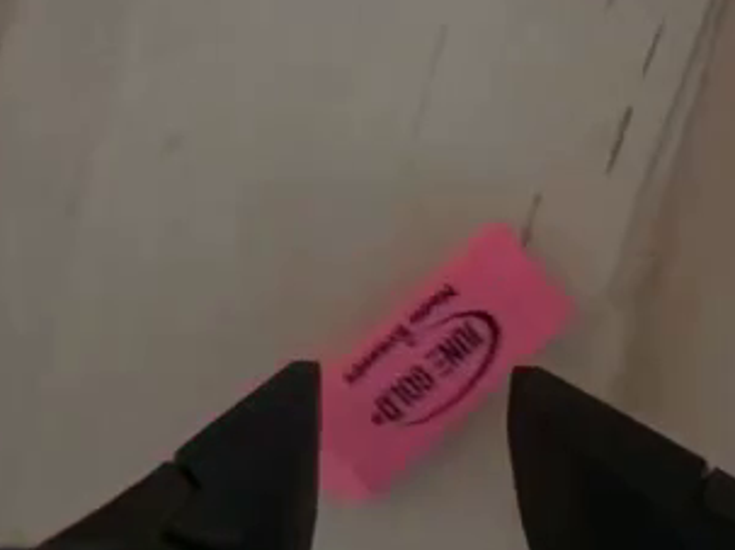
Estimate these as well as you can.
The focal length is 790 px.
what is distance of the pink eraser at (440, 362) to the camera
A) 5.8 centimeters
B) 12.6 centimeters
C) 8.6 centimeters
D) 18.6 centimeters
B) 12.6 centimeters

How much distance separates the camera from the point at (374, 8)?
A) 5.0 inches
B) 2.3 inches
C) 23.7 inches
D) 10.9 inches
A) 5.0 inches

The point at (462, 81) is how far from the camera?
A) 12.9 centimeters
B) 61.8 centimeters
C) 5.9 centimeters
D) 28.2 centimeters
A) 12.9 centimeters

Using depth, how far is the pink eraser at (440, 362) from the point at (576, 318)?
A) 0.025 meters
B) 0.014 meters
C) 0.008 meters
A) 0.025 meters

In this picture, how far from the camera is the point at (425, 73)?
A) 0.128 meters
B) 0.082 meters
A) 0.128 meters

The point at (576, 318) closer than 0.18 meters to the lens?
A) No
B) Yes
B) Yes

